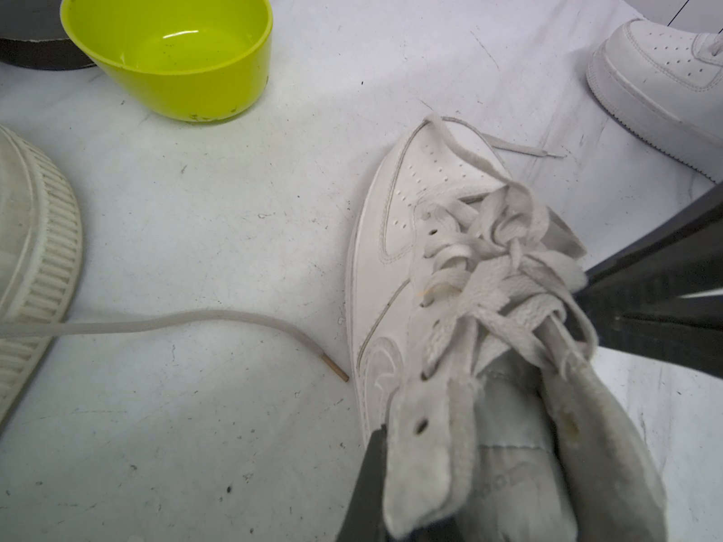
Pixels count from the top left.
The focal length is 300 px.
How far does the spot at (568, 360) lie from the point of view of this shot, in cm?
7.3 centimetres
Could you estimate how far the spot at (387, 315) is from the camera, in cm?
12.8 centimetres
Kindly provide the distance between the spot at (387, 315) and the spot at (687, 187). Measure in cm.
32.5 centimetres
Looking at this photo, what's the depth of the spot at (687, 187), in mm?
249 millimetres
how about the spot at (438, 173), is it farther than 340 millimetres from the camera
No
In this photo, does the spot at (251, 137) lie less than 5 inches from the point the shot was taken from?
No
